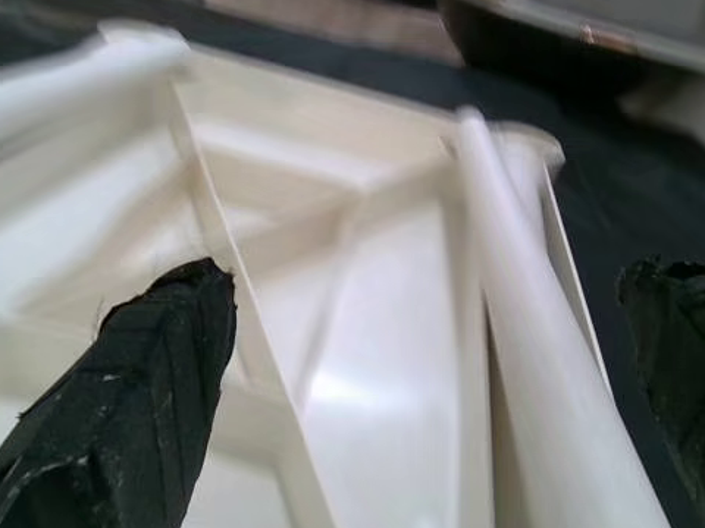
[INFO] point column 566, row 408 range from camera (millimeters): 193
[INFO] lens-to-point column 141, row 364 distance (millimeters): 74
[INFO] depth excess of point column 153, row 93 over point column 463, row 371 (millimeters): 157
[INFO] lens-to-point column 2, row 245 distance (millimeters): 283
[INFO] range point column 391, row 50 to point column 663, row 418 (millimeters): 737
